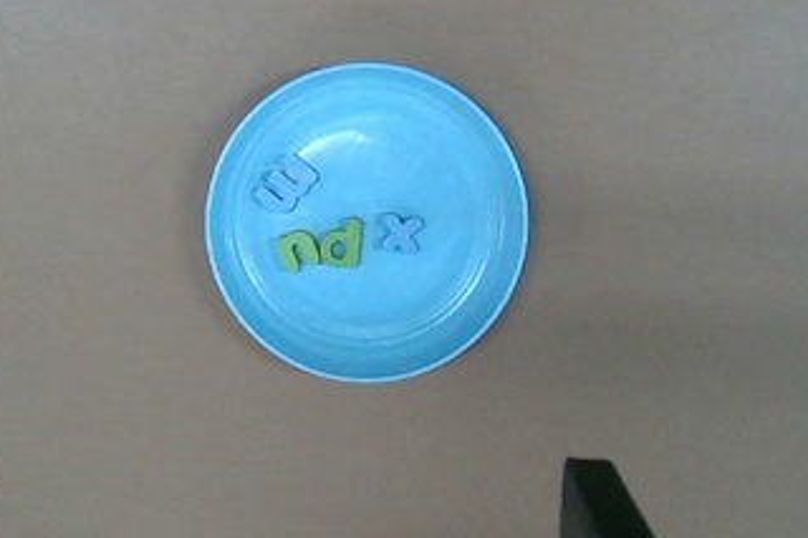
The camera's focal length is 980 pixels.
* **the blue plate at (367, 198) width across:** 198mm
* **camera-to-blue plate at (367, 198) distance:** 625mm
